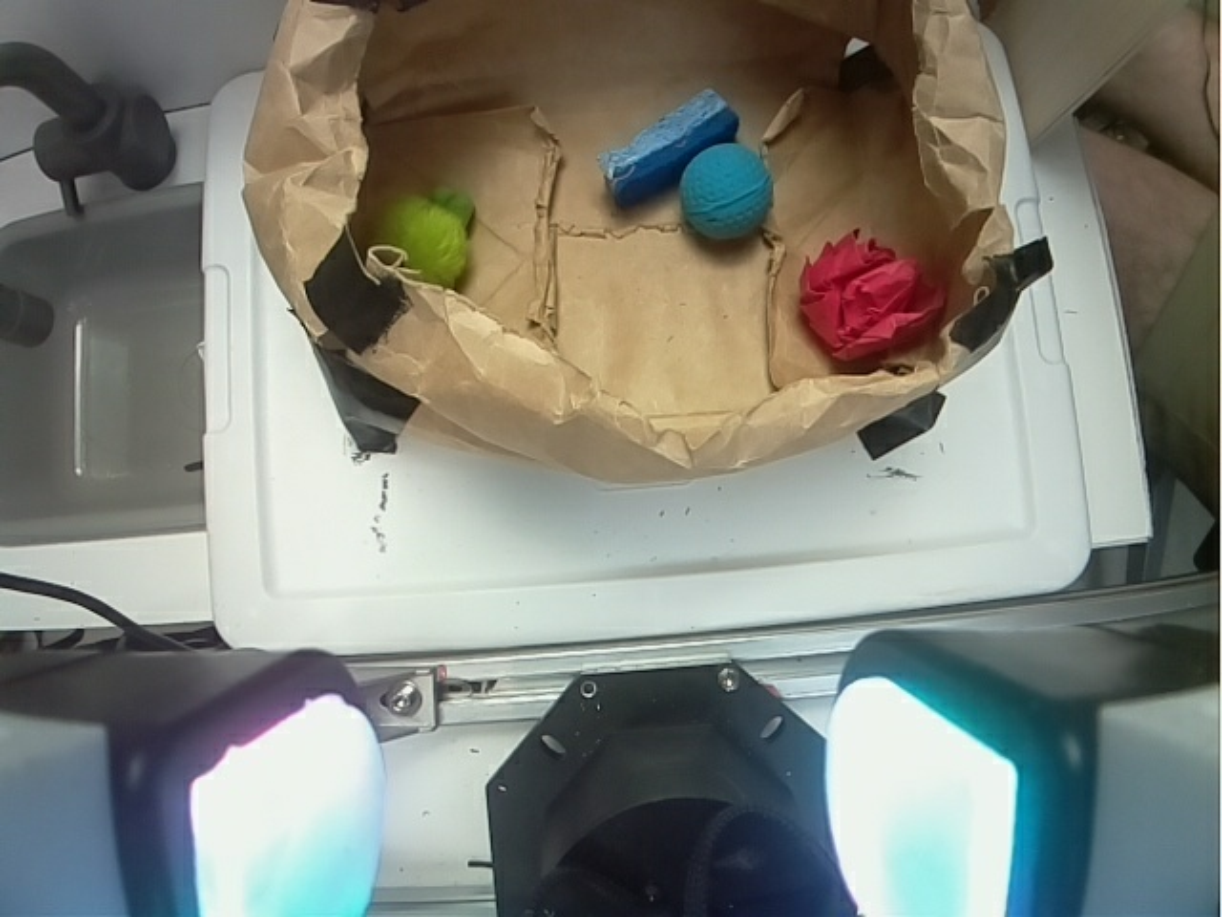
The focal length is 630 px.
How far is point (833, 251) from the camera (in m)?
0.264
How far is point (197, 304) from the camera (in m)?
0.324
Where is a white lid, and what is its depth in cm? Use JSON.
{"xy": [631, 545], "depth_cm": 28.9}
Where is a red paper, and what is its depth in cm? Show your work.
Location: (869, 298)
Endpoints: (819, 254), (912, 347)
Span in the image = sqrt((912 - 819)**2 + (347 - 254)**2) = 132 px
Physical span ~ 5.5 cm
Depth = focal length * physical span / span in the image = 630 * 5.5 / 132 = 26.2 cm
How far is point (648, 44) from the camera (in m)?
0.295
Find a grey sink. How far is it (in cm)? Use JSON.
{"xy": [98, 363], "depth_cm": 32.5}
